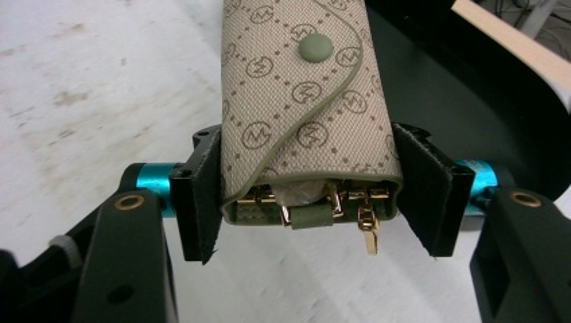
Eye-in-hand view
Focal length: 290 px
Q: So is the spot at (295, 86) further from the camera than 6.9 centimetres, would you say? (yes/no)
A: yes
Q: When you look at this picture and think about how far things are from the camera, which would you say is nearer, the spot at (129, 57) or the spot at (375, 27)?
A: the spot at (129, 57)
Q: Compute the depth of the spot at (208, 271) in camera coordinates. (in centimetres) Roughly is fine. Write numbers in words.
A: sixteen centimetres
